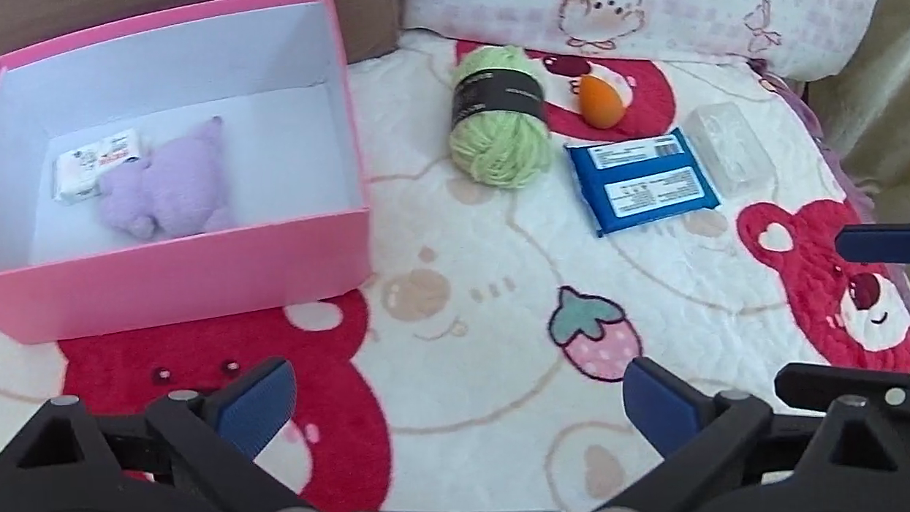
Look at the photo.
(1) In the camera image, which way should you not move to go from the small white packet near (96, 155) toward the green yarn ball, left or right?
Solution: Left.
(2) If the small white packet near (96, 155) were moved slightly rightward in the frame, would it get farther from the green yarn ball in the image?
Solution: No.
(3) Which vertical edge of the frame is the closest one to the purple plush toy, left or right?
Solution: Left.
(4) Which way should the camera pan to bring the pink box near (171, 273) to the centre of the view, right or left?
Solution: Left.
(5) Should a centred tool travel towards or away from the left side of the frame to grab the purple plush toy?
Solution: Towards.
